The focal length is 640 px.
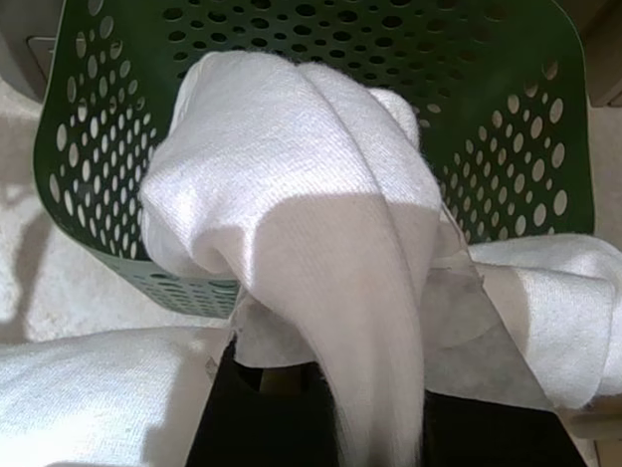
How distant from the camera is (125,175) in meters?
0.585

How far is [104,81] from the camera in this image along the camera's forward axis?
52.7 cm

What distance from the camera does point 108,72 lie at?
0.528 metres

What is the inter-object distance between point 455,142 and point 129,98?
327 millimetres

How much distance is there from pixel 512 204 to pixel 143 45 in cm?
35.4

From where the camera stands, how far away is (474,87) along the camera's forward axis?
608 millimetres

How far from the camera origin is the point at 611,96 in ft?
2.649

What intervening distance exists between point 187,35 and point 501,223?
0.328m

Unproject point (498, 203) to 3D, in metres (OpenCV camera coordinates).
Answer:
(0.169, -0.028, 0.590)

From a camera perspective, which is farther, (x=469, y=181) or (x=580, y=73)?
(x=469, y=181)

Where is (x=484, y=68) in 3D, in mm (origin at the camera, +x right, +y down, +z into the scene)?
(156, -150, 584)

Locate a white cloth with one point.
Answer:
(293, 184)

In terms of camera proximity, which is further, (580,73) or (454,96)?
(454,96)

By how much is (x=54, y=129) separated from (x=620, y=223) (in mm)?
661

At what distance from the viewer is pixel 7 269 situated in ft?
2.242

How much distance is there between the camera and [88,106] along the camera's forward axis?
49.9 cm

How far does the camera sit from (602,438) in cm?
64.6

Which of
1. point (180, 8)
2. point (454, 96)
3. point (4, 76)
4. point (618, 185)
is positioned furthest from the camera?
point (618, 185)
